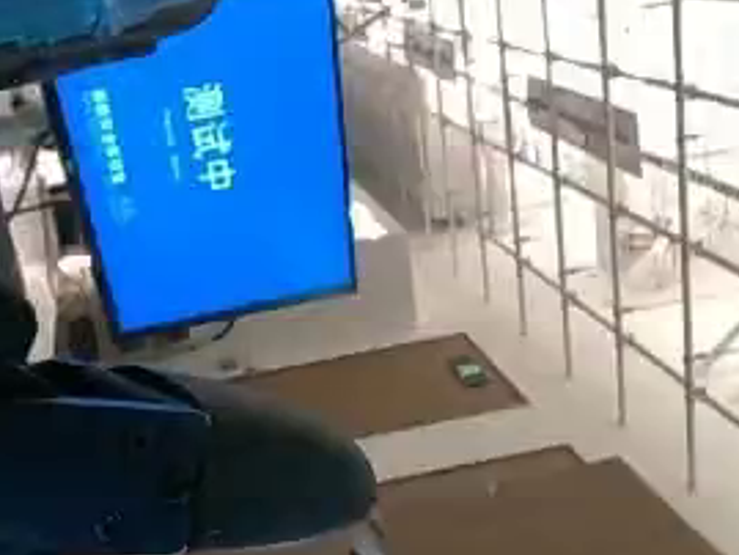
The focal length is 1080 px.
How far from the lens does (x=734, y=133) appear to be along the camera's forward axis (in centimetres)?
383.6

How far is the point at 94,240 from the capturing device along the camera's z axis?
136.3cm

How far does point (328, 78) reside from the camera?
1336 mm

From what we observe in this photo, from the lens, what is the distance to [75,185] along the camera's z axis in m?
1.317

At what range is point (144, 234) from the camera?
1.382 m

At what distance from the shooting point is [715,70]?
387.4 cm

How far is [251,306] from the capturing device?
1.488 m

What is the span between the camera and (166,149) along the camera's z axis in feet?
4.339

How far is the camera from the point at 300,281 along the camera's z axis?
4.887 ft
